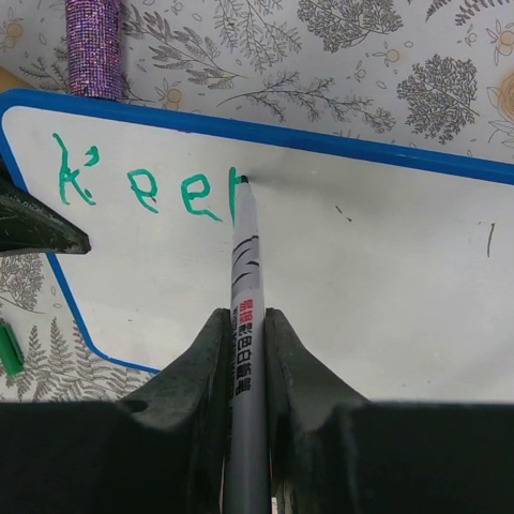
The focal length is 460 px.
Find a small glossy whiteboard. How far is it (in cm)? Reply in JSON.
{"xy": [478, 278], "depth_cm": 19.4}
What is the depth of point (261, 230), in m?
0.20
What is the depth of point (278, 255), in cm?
21.3
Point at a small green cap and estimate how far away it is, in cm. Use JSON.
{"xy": [1, 336], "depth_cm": 35.5}
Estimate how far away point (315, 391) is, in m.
0.08
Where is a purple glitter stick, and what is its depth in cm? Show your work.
Location: (93, 61)
Edges: (69, 50), (119, 48)
Apparent span = sqrt((119 - 69)^2 + (50 - 48)^2) = 50 px
Actual span: about 3.4 cm
Distance = focal length * actual span / apparent span = 460 * 3.4 / 50 = 31.3 cm
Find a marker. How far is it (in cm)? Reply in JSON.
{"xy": [244, 454], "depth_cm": 9.4}
